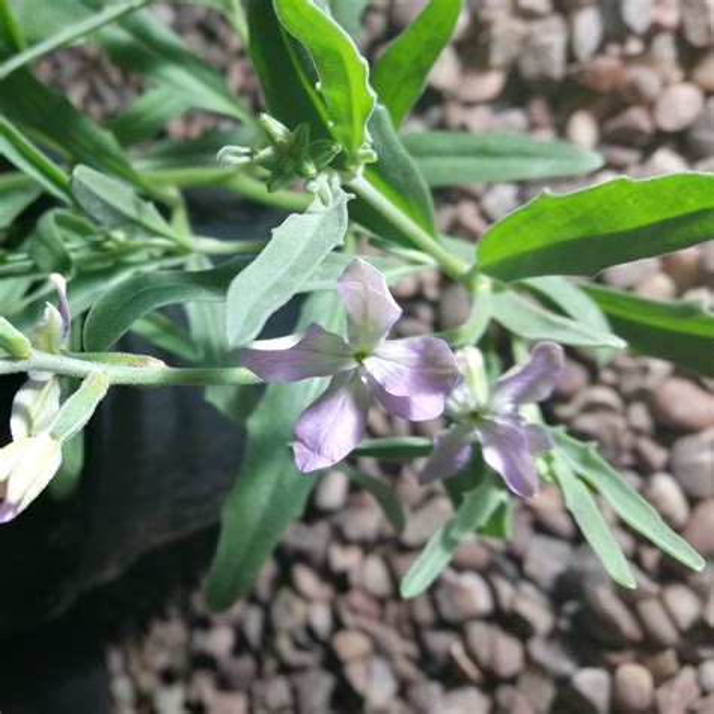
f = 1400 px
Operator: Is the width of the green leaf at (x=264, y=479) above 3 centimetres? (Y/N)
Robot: N
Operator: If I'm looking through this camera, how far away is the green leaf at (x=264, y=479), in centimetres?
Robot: 32.1 centimetres
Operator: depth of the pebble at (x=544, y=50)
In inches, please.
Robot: 15.1 inches
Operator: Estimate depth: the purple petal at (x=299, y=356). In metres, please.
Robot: 0.233 metres
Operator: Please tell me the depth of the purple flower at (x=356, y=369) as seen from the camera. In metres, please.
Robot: 0.240 metres
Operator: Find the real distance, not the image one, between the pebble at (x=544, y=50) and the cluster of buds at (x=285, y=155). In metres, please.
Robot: 0.151 metres
